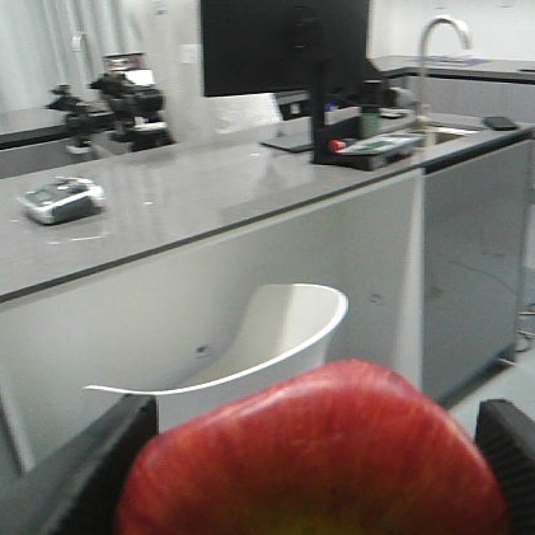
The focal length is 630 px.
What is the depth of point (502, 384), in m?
2.379
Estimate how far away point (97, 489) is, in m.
0.088
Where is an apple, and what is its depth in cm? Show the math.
Pixel: (315, 488)
Opposite edges: (125, 484), (496, 484)
Apparent size = 496 - 125 = 371 px
Physical size: about 5.7 cm
Depth = focal length * physical size / apparent size = 630 * 5.7 / 371 = 9.7 cm
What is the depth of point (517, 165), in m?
2.087
